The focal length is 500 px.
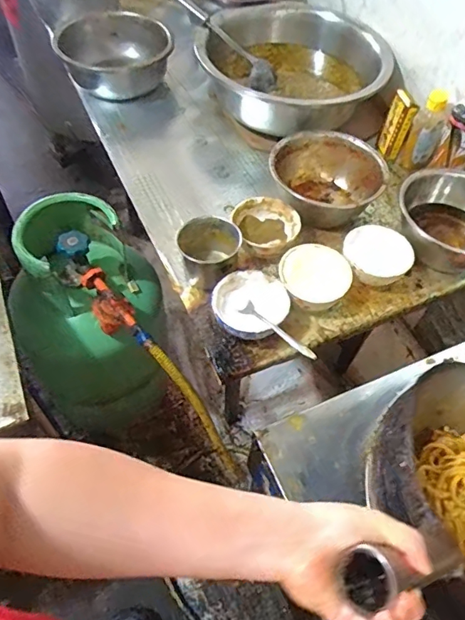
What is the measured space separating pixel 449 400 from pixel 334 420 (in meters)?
0.159

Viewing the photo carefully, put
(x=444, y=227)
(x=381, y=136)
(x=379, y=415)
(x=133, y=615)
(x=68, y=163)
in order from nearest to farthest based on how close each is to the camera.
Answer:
1. (x=379, y=415)
2. (x=444, y=227)
3. (x=381, y=136)
4. (x=133, y=615)
5. (x=68, y=163)

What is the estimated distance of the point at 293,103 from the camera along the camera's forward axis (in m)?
0.899

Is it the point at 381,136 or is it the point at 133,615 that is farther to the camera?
the point at 133,615

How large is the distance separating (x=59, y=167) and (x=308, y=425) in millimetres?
1468

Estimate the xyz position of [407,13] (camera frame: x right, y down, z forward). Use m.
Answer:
(0.340, -0.575, 0.945)

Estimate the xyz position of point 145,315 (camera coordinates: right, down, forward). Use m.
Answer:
(-0.178, 0.011, 1.022)

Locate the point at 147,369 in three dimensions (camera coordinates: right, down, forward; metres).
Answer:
(-0.189, 0.133, 1.118)

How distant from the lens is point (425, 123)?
0.905 m

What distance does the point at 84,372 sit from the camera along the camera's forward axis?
1.025m

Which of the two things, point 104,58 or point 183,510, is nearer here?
point 183,510

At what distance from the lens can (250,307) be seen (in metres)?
0.740

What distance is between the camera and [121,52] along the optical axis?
1.076 metres

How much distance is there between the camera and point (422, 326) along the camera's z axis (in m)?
1.215

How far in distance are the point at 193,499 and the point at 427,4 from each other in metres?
0.965

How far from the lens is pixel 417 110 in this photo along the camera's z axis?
0.904 metres

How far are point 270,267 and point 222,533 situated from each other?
0.528m

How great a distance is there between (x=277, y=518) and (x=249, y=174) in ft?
2.403

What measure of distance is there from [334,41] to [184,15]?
418 millimetres

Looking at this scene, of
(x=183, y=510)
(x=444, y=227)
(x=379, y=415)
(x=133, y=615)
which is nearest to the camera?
(x=183, y=510)

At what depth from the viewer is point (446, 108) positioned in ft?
2.873

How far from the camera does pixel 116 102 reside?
1.023 m

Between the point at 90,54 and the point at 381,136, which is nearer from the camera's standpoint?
the point at 381,136
